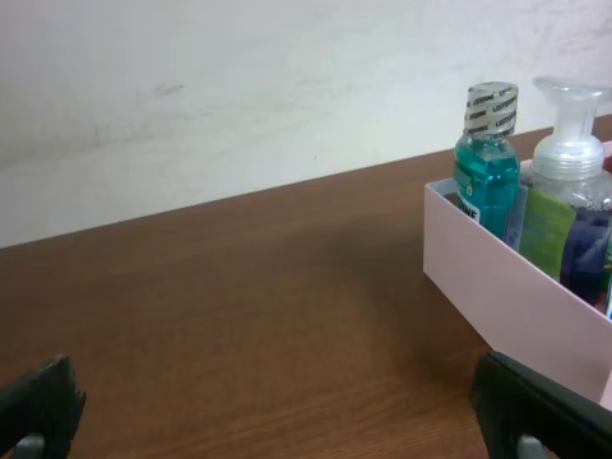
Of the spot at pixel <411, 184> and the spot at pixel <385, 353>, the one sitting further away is the spot at pixel <411, 184>.
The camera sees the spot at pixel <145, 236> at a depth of 21.5 inches.
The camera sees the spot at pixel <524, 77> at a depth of 25.5 inches.
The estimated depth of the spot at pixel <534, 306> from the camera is 10.1 inches.
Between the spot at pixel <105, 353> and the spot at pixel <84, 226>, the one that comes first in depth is the spot at pixel <105, 353>.
